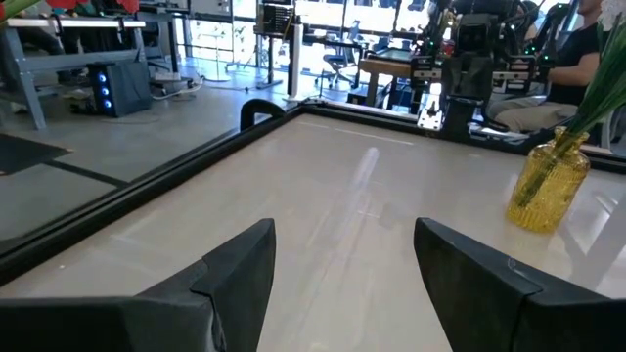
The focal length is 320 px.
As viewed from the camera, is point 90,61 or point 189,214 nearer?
point 189,214

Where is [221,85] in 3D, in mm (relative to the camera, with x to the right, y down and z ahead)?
(-1330, -1314, 4434)

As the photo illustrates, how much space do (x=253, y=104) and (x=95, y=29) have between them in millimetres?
3332

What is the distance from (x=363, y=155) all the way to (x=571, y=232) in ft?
1.073

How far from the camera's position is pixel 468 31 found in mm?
516

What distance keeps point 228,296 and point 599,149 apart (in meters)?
0.882

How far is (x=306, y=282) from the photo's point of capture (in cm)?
30.4

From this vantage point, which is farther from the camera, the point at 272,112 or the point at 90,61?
the point at 90,61

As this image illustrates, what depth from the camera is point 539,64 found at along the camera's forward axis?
18.72 inches

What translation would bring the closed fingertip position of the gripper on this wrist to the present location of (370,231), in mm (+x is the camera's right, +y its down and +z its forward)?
(55, 44, 276)

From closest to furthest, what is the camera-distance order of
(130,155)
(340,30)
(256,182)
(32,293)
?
(32,293) < (256,182) < (130,155) < (340,30)

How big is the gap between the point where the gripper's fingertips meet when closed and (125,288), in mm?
258

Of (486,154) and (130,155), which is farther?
(130,155)

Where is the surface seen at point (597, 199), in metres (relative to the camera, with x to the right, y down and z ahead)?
(0.451, 0.033, 0.503)

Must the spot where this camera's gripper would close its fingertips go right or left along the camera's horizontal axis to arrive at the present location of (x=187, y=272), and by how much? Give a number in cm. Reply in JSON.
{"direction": "left", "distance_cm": 3.8}

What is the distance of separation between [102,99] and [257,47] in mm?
2168

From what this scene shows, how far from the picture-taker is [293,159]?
21.60 inches

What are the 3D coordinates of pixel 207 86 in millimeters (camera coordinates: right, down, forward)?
(-1493, -1275, 4344)

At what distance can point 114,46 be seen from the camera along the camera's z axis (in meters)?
3.225

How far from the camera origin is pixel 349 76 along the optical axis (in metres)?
3.792

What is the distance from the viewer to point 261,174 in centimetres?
49.4

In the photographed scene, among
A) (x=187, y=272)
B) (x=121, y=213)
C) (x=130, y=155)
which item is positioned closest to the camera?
(x=187, y=272)

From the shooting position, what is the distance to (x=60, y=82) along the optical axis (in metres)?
3.276

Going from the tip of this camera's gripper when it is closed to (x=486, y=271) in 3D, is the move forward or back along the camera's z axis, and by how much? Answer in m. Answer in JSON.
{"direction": "back", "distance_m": 0.042}

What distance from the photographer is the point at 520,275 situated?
0.215 feet

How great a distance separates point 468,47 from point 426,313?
44.5 cm

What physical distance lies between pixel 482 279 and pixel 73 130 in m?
3.513
